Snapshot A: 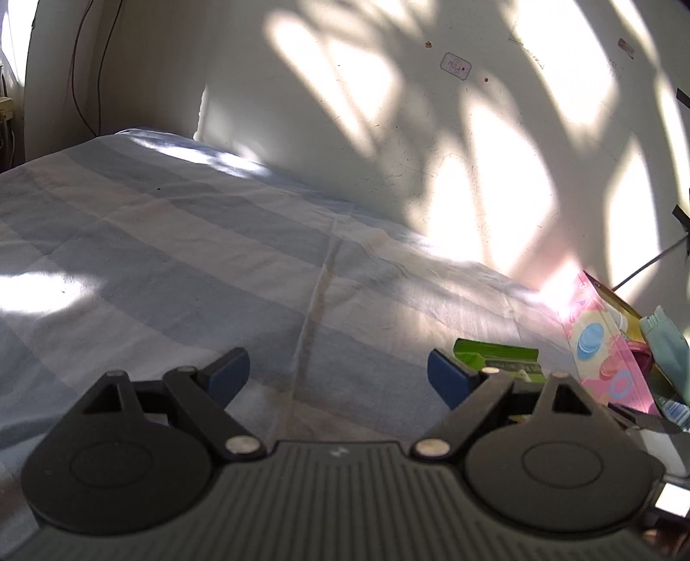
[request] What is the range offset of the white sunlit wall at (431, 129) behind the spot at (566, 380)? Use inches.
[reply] About 10.6 inches.
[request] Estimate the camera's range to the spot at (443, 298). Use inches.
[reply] Roughly 11.7 inches from the viewpoint.
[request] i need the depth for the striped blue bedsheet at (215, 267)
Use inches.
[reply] 8.8 inches.
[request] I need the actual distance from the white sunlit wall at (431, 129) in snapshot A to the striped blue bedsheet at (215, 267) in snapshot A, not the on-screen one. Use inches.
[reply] 11.5 inches or so.
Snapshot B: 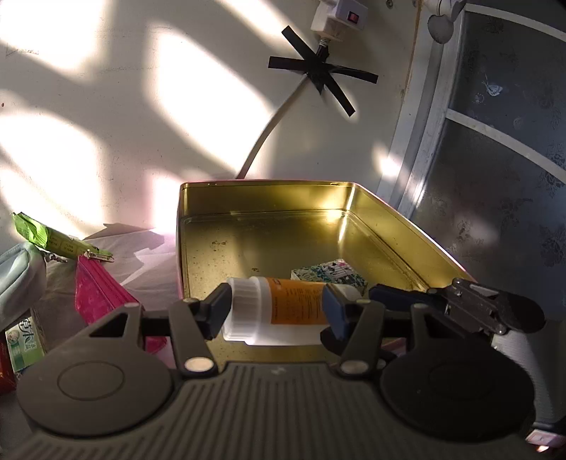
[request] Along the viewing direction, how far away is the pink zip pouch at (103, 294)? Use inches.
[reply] About 6.7 inches from the camera.
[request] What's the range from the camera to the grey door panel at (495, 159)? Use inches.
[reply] About 15.1 inches.
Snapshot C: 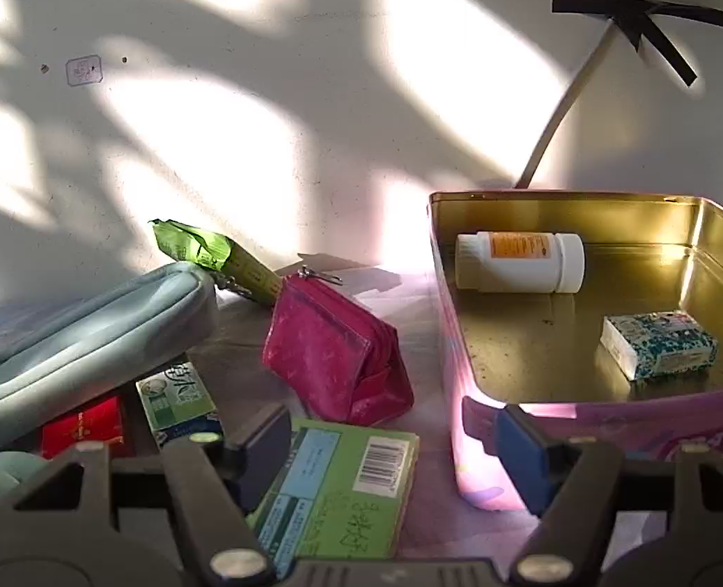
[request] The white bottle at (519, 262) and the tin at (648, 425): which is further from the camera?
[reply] It would be the white bottle.
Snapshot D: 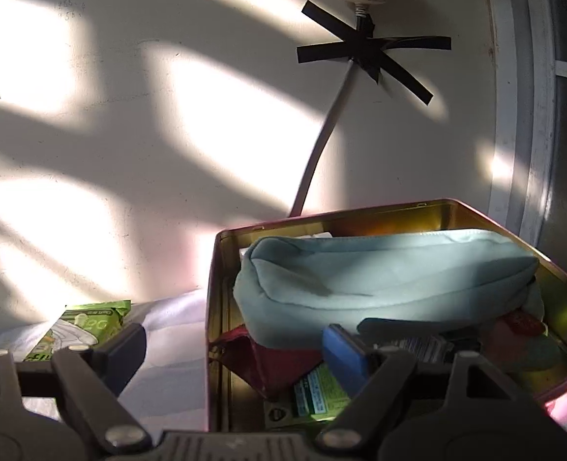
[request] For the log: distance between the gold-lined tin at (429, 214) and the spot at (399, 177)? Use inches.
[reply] It comes to 2.6 inches.
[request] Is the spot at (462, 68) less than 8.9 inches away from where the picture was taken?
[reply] no
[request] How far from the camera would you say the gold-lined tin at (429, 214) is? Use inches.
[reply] It's 17.7 inches away.
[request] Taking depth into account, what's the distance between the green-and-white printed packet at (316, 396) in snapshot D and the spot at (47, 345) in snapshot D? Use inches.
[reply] Somewhere around 10.4 inches.
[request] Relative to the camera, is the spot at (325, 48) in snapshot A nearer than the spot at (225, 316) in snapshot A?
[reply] no
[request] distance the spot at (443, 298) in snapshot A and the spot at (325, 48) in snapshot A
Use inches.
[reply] roughly 12.5 inches
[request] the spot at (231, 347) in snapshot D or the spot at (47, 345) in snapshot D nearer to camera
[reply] The spot at (231, 347) in snapshot D sits closer.
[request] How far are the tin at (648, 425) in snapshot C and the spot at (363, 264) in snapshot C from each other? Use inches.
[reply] 13.4 inches or so.
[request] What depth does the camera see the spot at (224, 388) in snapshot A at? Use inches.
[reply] The spot at (224, 388) in snapshot A sits about 4.1 inches away.
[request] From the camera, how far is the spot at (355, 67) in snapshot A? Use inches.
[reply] Its depth is about 12.8 inches.
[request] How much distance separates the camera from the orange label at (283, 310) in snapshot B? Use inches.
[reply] Maybe 5.3 inches.
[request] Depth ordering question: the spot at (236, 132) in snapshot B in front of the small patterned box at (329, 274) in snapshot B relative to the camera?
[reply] no
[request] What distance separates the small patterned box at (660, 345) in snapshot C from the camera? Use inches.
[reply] The depth is 12.4 inches.
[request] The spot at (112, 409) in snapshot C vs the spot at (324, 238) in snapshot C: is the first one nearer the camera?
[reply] yes
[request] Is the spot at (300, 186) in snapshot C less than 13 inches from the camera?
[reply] no
